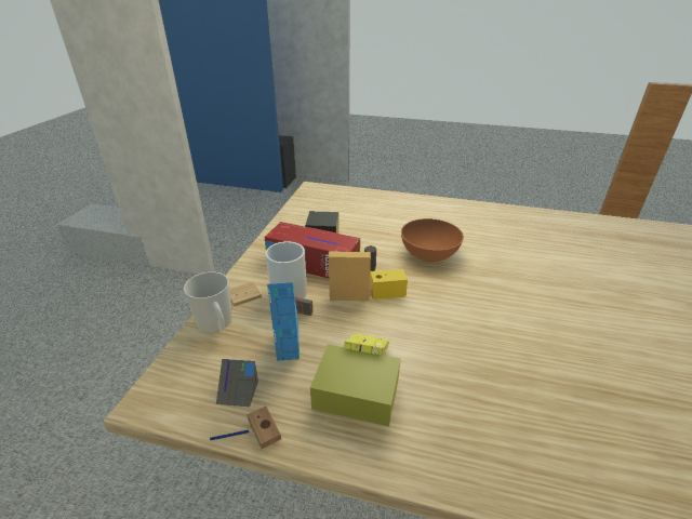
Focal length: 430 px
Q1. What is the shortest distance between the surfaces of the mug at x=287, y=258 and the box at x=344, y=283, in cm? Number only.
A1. 5.2

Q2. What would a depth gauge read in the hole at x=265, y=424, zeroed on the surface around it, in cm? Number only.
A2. 1.1

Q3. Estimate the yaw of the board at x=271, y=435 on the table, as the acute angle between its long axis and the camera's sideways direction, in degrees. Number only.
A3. 59

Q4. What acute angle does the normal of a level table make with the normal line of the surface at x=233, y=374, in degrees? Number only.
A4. 43

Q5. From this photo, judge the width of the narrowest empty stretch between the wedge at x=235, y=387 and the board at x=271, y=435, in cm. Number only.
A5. 2.1

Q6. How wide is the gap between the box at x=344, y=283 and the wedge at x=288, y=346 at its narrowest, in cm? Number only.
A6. 10.1

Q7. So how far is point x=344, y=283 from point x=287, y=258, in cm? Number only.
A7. 14.6

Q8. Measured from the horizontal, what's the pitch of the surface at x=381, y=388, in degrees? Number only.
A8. 0

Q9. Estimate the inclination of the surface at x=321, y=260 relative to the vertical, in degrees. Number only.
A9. 0

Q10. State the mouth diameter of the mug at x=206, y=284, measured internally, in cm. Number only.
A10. 8.1

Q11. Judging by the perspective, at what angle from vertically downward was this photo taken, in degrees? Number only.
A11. 56

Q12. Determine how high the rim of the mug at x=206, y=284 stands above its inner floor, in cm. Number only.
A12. 9.2

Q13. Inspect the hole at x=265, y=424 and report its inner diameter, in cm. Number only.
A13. 1.7

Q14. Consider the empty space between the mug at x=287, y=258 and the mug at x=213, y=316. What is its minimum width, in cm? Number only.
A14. 8.9

